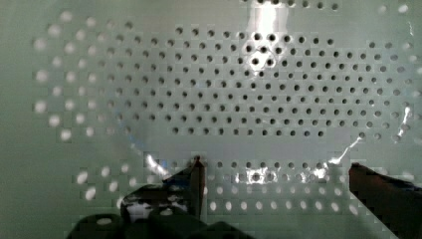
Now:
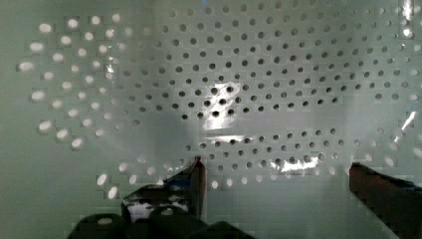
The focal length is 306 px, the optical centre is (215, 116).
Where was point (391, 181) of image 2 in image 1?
on the gripper
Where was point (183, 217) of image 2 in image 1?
on the gripper
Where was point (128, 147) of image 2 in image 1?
out of view
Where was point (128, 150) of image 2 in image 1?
out of view
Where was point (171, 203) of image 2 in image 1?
on the gripper
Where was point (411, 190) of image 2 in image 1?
on the gripper
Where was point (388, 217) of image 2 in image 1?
on the gripper
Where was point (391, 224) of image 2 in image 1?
on the gripper
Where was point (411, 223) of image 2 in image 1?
on the gripper
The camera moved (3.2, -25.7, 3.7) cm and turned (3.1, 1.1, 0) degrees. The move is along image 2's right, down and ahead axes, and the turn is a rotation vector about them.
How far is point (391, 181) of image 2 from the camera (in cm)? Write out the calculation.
Same point in image 1: it moves with the camera, so can't triangulate
Depth ~ 13.6 cm
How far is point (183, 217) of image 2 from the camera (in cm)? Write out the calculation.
Same point in image 1: it moves with the camera, so can't triangulate
Depth ~ 10.0 cm
